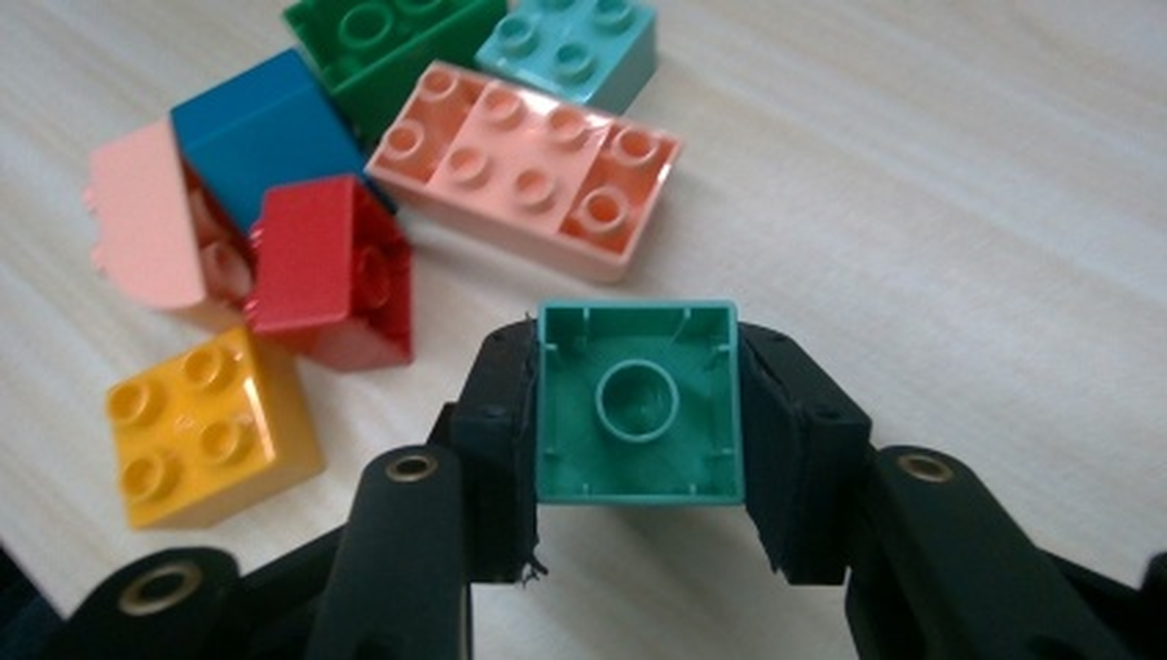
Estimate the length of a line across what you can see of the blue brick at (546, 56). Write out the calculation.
Actual size ≈ 4.3 cm
Edges: (477, 56), (653, 56)
Apparent size = 653 - 477 = 176 px
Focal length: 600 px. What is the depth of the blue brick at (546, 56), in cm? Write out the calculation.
Distance from the camera = focal length * actual size / apparent size = 600 * 4.3 / 176 = 14.7 cm
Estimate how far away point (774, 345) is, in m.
0.090
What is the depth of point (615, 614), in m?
0.117
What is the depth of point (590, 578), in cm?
12.0
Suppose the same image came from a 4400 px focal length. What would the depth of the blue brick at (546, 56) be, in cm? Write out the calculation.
Distance from the camera = focal length * actual size / apparent size = 4400 * 4.3 / 176 = 107.5 cm
